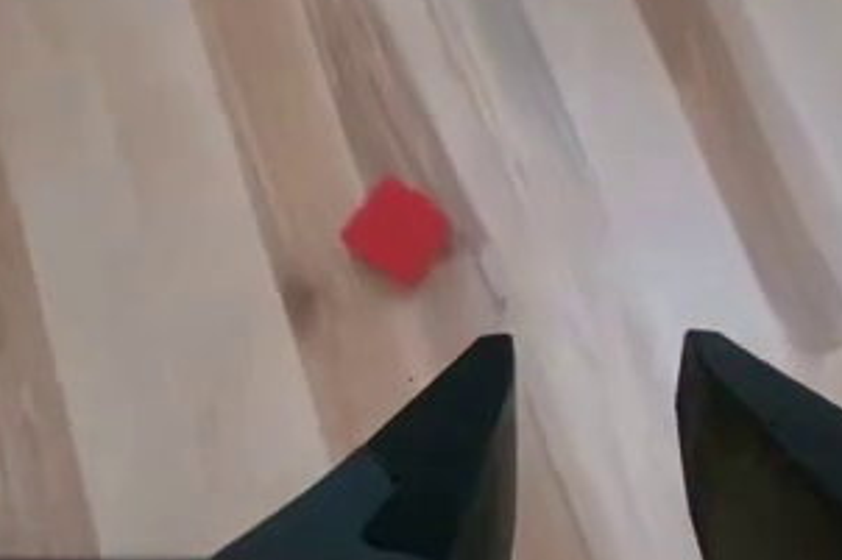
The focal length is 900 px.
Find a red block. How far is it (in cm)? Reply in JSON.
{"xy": [400, 229], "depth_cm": 33.1}
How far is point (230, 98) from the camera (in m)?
0.373
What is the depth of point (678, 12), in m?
0.384
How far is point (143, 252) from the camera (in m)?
0.355
